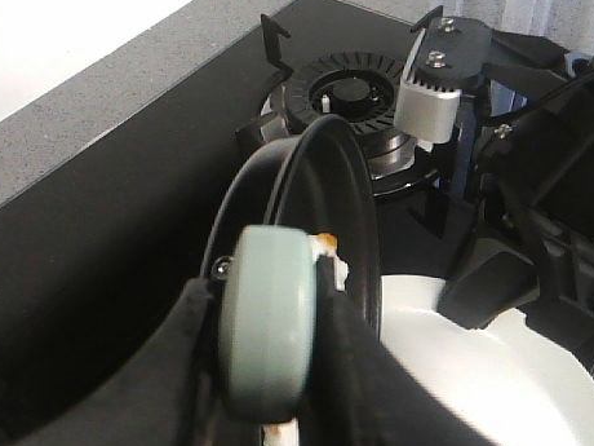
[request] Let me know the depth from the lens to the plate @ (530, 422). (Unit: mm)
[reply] 333
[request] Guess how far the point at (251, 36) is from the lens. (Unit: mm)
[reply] 648
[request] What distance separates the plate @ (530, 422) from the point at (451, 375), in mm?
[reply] 43
